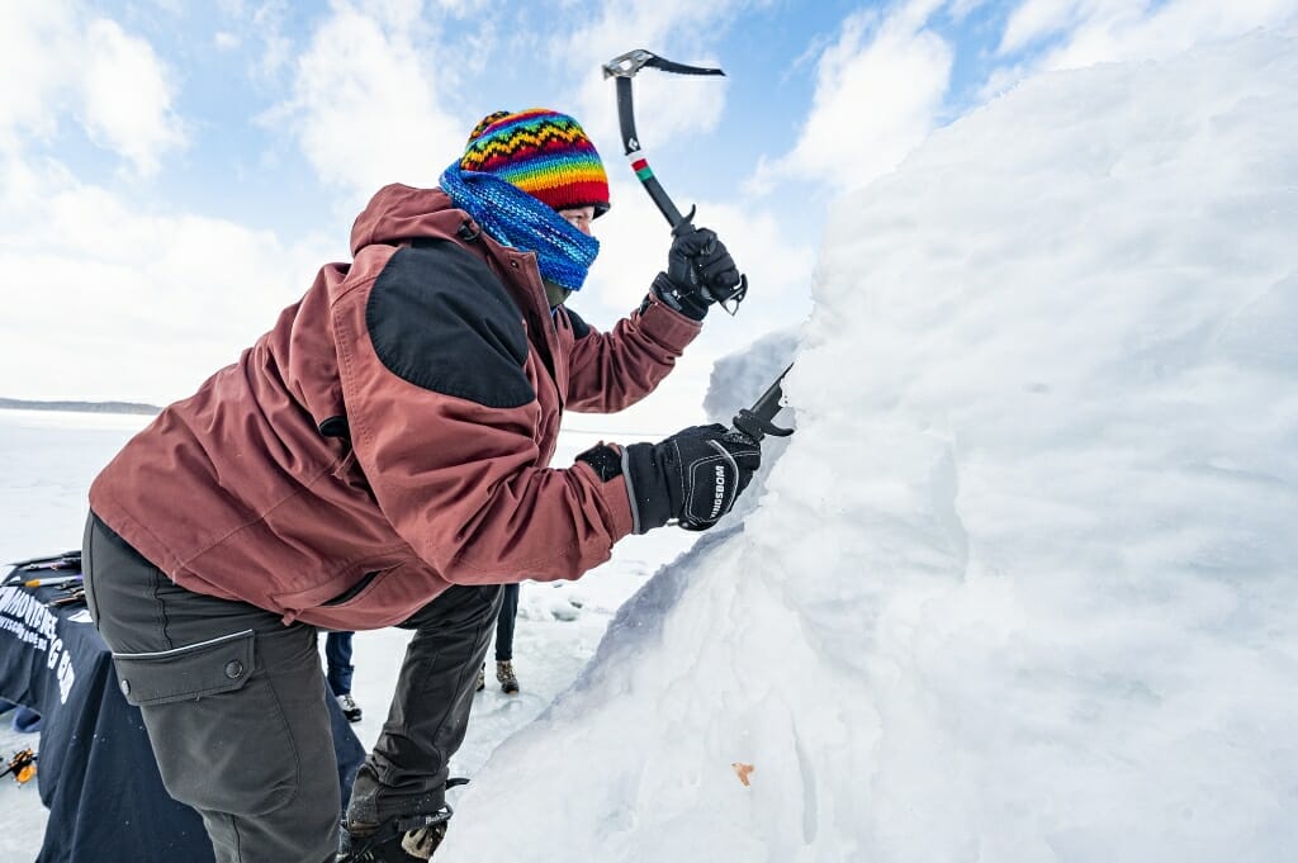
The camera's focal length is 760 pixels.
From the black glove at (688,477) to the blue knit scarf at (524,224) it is 54.1 cm.
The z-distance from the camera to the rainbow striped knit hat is 142.2 cm.
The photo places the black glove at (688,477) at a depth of 116.7 cm.
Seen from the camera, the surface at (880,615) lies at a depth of 87.6 cm.
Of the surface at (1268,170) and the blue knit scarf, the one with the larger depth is the blue knit scarf.
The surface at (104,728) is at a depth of 176.3 cm.
